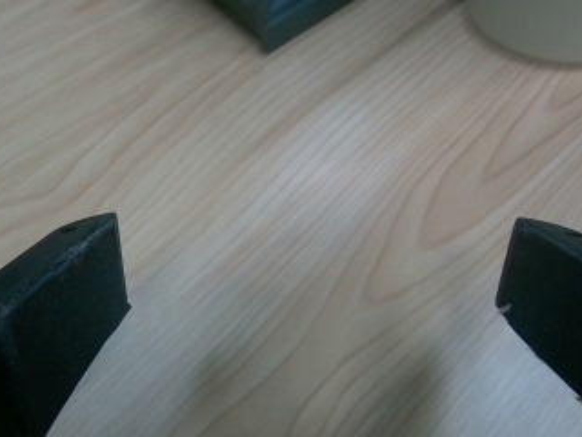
[request] Identify whichever of the spot at pixel (190,33) and the spot at pixel (362,376) lies farther from the camera. Answer in JSON.
[reply] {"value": "spot at pixel (190,33)"}
[request] Identify whichever of the spot at pixel (275,39) and the spot at pixel (4,284) lies farther from the camera. Answer in JSON.
[reply] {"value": "spot at pixel (275,39)"}
[request] Identify whichever of the spot at pixel (404,286) and the spot at pixel (175,104) lies farther from the camera. Answer in JSON.
[reply] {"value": "spot at pixel (175,104)"}
[request] depth from camera for the spot at pixel (100,374)
Answer in inches. A rough figure will do. Answer in JSON.
[reply] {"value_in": 5}
[request] Could you tell me how far apart the spot at pixel (175,104) and the spot at pixel (190,33) really are (inches)? A rough figure will do. Answer in JSON.
[reply] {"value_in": 2}
